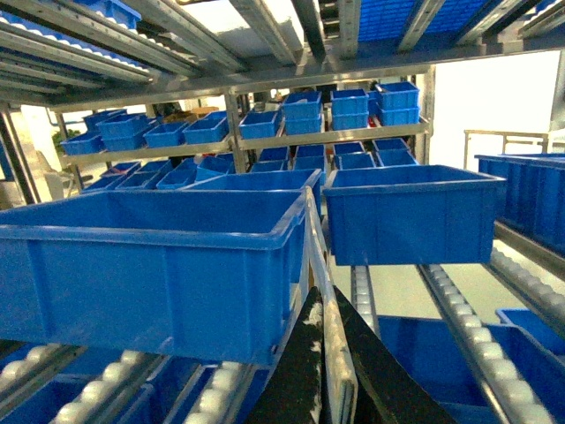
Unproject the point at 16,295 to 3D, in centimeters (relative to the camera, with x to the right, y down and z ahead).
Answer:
(-35.4, 9.8, 45.3)

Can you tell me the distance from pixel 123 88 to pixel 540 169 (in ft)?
3.946

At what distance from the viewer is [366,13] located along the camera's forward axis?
731 millimetres

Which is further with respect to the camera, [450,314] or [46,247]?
[450,314]

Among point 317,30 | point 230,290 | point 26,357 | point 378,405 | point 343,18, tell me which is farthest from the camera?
point 317,30

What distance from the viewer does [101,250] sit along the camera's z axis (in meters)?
0.406

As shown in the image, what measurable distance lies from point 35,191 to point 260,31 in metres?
0.876

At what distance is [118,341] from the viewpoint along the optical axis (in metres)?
0.445

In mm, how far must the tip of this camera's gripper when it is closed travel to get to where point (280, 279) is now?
329

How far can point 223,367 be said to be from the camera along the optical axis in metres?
0.472

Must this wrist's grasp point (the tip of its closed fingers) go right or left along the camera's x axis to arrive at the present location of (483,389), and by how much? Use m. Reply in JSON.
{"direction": "right", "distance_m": 0.220}

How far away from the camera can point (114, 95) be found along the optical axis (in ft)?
3.820

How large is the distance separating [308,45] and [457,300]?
29.24 inches

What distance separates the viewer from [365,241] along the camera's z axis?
0.737 m

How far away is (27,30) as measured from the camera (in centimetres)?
63.3

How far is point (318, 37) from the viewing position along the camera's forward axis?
86.9 centimetres

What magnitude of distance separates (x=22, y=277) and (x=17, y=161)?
2.632 ft

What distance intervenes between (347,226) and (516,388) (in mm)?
413

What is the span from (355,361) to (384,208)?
0.664 m

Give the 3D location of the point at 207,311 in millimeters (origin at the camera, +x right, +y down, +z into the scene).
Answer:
(-98, 107, 414)

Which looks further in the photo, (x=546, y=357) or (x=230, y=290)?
(x=546, y=357)

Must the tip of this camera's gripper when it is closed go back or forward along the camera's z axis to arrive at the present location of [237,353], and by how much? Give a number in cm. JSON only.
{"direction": "forward", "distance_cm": 32.0}

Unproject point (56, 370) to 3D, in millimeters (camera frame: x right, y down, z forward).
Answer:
(-346, 223, 520)

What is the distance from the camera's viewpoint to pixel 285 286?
0.445 meters

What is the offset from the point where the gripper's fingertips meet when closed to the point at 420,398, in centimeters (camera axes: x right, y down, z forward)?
(1.4, 0.9, -3.9)

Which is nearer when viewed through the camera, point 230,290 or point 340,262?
point 230,290

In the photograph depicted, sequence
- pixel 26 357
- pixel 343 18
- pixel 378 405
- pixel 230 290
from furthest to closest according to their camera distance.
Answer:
pixel 343 18 > pixel 26 357 > pixel 230 290 > pixel 378 405
